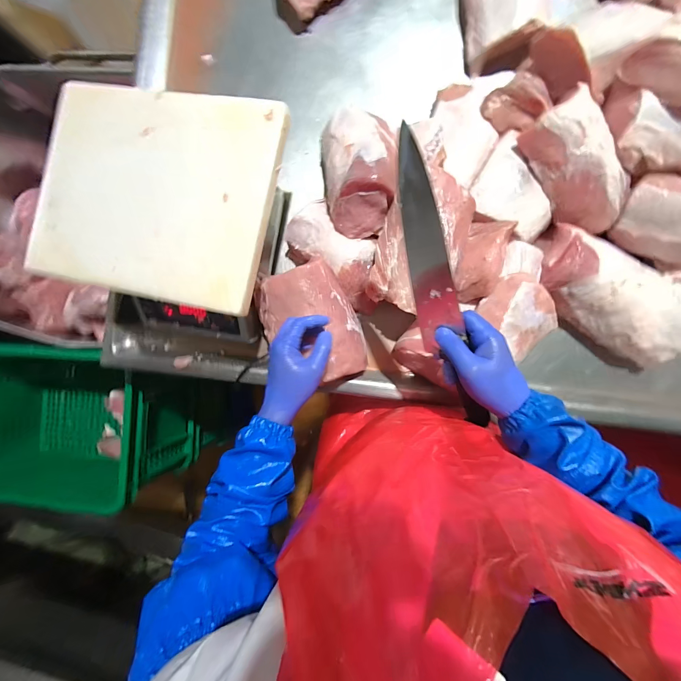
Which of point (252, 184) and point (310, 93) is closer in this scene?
point (252, 184)

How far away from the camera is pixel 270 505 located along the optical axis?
367 millimetres

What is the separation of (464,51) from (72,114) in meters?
0.651

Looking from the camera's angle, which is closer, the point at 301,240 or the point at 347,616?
the point at 347,616

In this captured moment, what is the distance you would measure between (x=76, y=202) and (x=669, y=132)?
84.2 cm

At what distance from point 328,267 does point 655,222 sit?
45.9cm

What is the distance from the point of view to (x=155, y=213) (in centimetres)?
46.8

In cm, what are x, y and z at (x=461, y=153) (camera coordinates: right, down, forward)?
(18.6, -28.8, 48.1)

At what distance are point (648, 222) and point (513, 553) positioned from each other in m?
0.503

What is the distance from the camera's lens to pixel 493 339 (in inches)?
13.69

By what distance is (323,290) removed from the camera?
48.6 centimetres

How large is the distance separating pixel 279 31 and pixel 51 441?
1.240 metres

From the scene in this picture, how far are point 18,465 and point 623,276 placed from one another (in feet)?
4.804

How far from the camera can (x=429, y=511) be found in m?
0.221

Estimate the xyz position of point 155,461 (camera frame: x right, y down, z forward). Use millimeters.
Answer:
(-478, 314, 806)

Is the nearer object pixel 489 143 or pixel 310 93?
pixel 489 143

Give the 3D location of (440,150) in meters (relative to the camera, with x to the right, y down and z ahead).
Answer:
(0.150, -0.284, 0.466)

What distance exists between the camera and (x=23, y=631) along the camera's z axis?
110.2cm

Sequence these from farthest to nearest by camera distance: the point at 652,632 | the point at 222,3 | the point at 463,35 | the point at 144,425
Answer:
the point at 144,425, the point at 222,3, the point at 463,35, the point at 652,632

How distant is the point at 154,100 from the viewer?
461 mm

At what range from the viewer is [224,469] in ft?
1.235

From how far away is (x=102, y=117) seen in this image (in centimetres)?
48.3

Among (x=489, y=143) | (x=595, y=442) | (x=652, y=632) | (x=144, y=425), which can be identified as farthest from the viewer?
(x=144, y=425)
